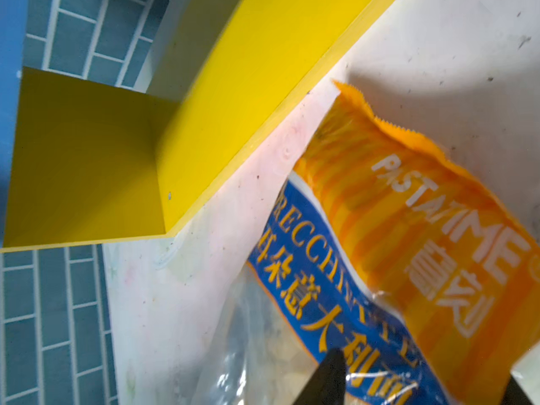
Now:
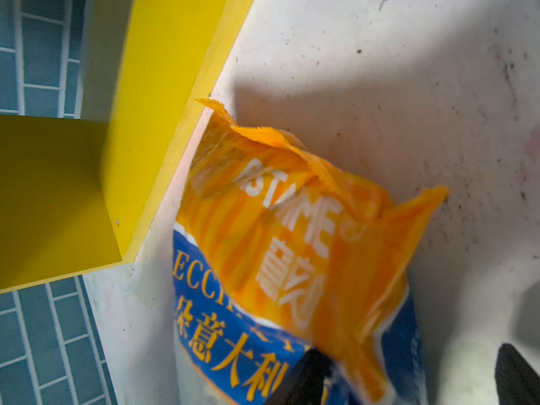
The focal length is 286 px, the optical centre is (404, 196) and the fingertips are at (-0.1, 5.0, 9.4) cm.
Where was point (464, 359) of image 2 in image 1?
out of view
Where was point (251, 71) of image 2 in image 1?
[363, 79]
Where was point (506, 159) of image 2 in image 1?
out of view
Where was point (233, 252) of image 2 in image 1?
[370, 233]
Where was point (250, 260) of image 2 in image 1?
[394, 249]
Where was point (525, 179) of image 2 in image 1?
out of view
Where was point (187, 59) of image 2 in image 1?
[297, 59]
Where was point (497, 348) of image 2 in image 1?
out of view
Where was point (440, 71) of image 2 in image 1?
out of view
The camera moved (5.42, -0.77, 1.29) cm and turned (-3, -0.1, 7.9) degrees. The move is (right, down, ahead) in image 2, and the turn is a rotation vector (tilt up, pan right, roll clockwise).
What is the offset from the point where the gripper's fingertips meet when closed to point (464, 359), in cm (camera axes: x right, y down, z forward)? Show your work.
Match in image 1: out of view, so can't triangulate
Depth: about 11.6 cm
Right of the camera: about 2.4 cm
Down from the camera: about 6.2 cm
From the fingertips = (right, down, depth) - fingertips = (2.4, 6.2, 11.6) - (-0.1, 5.0, 9.4) = (2.5, 1.2, 2.2) cm
If I closed now, would that point be between the fingertips? no
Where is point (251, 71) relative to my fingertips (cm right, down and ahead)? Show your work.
Match in image 1: (363, 79)
Lens distortion: small
Corrected for the turn = (363, 79) rotated by (3, 0.1, -7.9) degrees = (345, 68)
Disparity in x = 345 - 251 = 94 px
Pixels from centre = 345 - 404 = -59 px
Depth = (focal length * move right - pixels from centre * move ahead) / disparity = (286 * 5.42 - (-59) * 1.29) / 94 = (1550.12 - (-76.11)) / 94 = 1626.23 / 94 = 17.3 cm
Right of the camera: about -9.3 cm
Down from the camera: about -7.1 cm
From the fingertips = (right, down, depth) - fingertips = (-9.3, -7.1, 17.3) - (-0.1, 5.0, 9.4) = (-9.2, -12.1, 7.9) cm
If I closed now, would that point be between the fingertips? no
